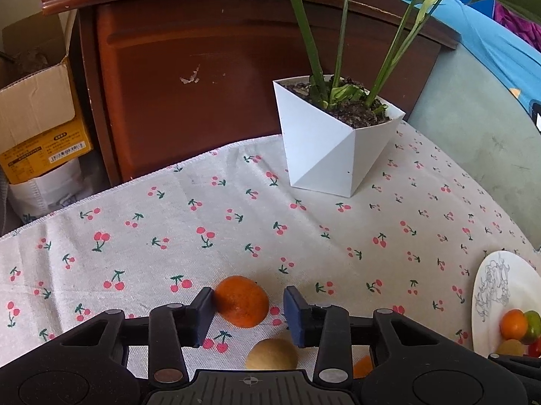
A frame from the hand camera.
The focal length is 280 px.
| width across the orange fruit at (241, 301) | 29 mm |
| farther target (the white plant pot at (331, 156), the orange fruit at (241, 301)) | The white plant pot |
